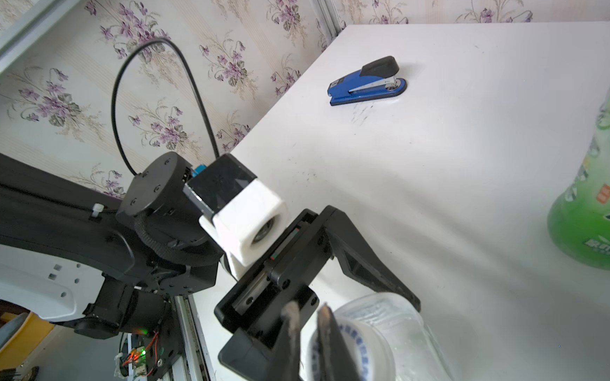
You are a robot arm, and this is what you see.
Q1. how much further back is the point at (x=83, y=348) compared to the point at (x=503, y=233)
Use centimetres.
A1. Approximately 25.6 centimeters

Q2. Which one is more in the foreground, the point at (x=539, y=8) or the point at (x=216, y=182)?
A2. The point at (x=216, y=182)

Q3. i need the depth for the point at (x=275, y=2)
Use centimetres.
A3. Approximately 62.8 centimeters

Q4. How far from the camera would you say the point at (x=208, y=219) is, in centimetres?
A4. Approximately 11.5 centimeters

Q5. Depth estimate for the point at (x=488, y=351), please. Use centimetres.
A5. Approximately 21.7 centimeters

